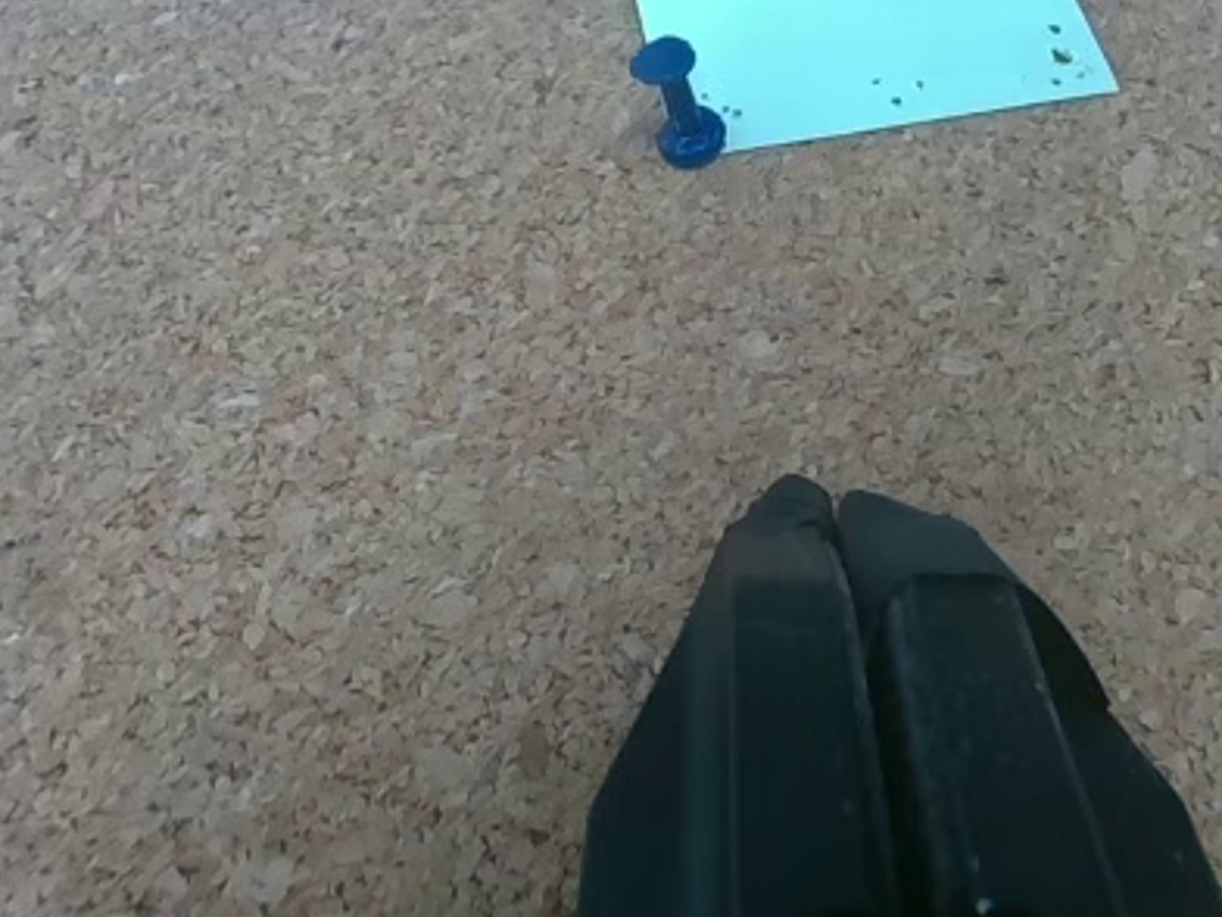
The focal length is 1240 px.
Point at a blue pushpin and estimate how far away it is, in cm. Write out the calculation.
Location: (690, 135)
Edges: (652, 41), (703, 165)
Size in pixels = sqrt((703 - 652)^2 + (165 - 41)^2) = 134 px
Actual size: about 1.4 cm
Distance from the camera = focal length * actual size / size in pixels = 1240 * 1.4 / 134 = 13.0 cm
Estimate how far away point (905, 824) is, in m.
0.06
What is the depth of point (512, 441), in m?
0.11
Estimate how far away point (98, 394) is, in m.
0.12
